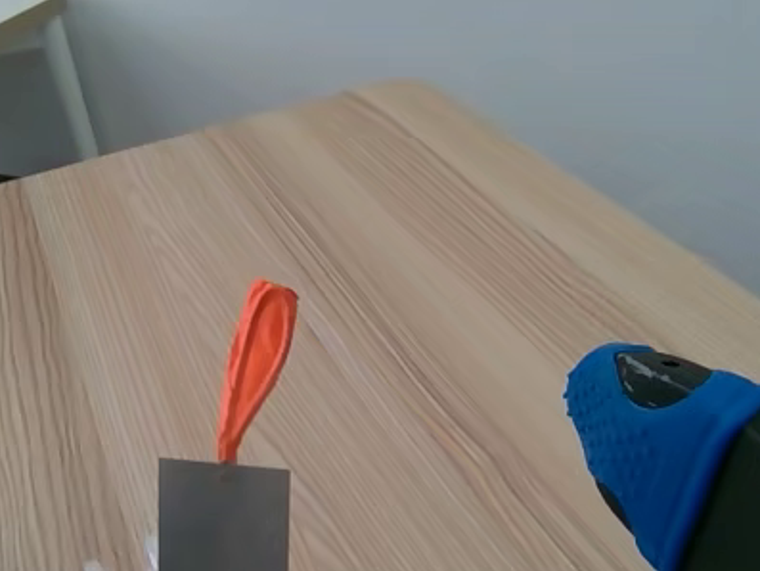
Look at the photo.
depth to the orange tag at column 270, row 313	23.5 centimetres.
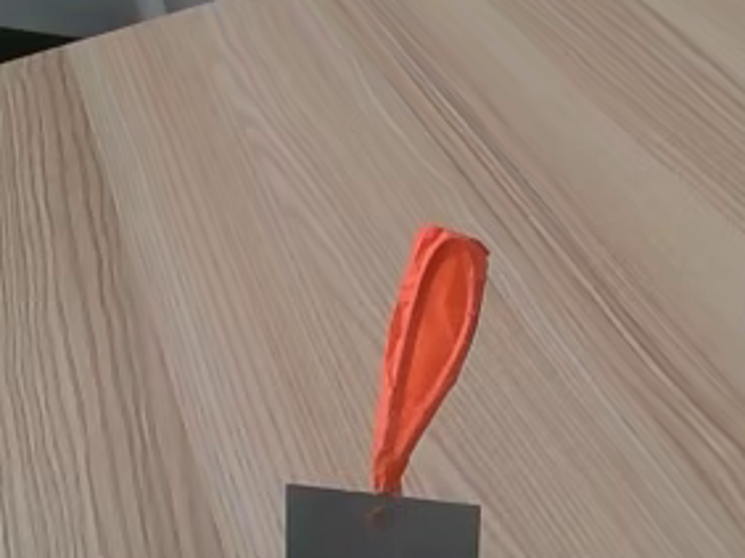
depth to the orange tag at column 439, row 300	22.3 centimetres.
